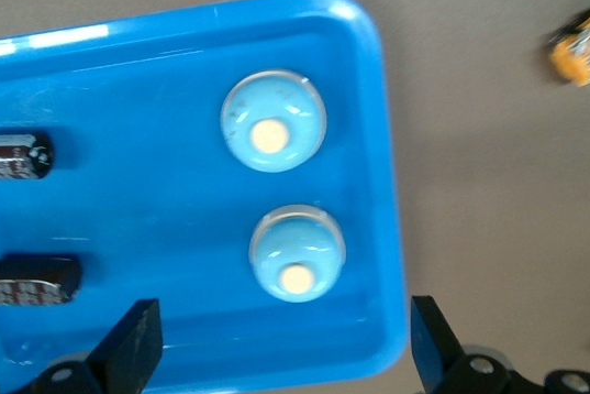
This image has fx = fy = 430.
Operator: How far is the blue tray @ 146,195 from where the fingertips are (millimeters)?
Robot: approximately 168 mm
